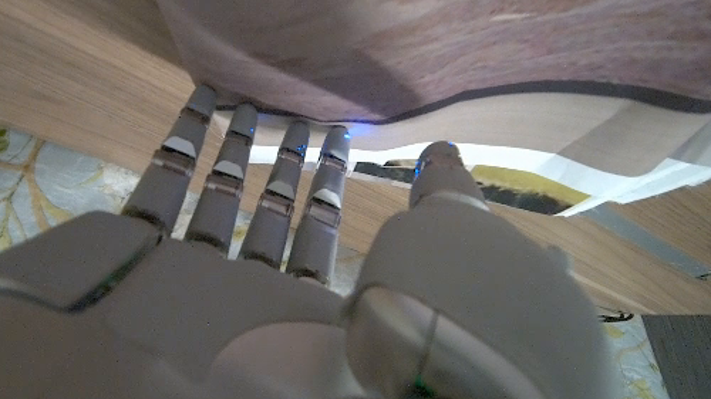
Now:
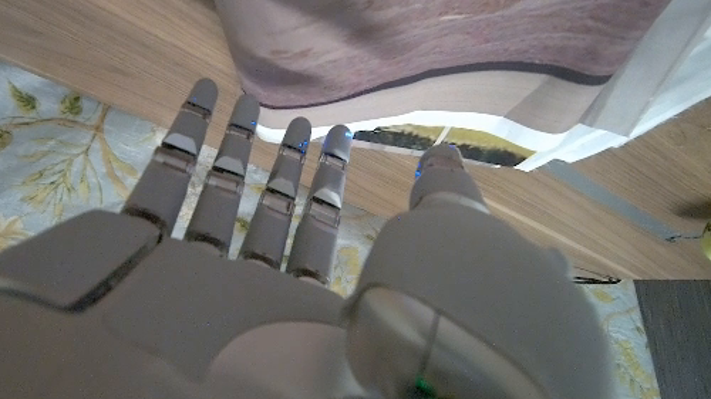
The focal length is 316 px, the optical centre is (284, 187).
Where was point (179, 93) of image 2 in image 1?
[126, 123]
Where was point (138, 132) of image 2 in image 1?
[80, 171]
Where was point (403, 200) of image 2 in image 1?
hidden
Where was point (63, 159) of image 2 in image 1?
out of view
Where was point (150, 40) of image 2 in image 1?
[76, 57]
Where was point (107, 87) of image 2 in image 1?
[36, 117]
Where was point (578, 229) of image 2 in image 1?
[596, 268]
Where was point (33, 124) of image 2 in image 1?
out of view
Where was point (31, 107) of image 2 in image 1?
out of view
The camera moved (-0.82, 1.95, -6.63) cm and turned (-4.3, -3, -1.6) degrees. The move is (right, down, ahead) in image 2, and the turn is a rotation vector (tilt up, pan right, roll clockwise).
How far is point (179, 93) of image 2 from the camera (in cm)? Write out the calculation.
Match in image 1: (126, 123)
Lens distortion: small
With the camera's turn undone = (126, 123) rotated by (4.3, 3, 1.6) degrees = (146, 96)
Shift in x = 146 - 179 = -33 px
Pixels from centre = 146 - 284 = -138 px
Depth = (focal length · move right - pixels from centre · move ahead) / shift = (316 · (-0.82) - (-138) · (-6.63)) / (-33) = (-259.12 - 914.94) / (-33) = -1174.06 / (-33) = 35.6 cm
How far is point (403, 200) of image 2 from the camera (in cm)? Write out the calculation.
Match in image 1: hidden, so can't triangulate
Depth ≈ 47.5 cm
